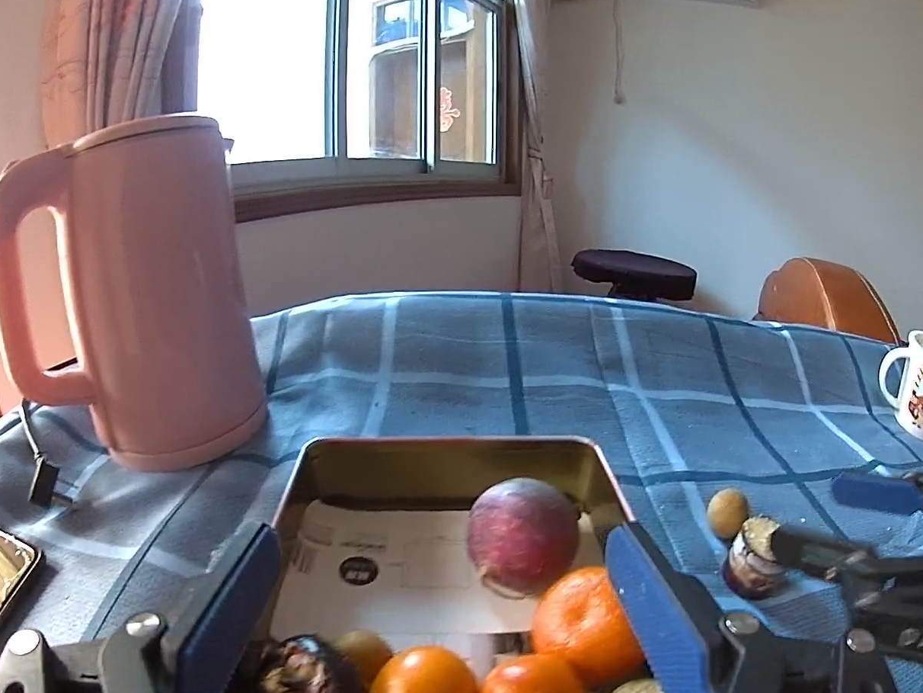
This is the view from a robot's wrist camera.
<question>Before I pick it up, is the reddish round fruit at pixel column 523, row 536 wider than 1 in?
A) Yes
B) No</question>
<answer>A</answer>
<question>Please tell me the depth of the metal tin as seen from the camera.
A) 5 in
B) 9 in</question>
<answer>B</answer>
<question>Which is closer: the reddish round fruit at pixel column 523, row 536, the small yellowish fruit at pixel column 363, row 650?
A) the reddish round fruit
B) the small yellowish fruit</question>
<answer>B</answer>
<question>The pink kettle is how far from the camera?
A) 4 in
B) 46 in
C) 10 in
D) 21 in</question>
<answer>C</answer>
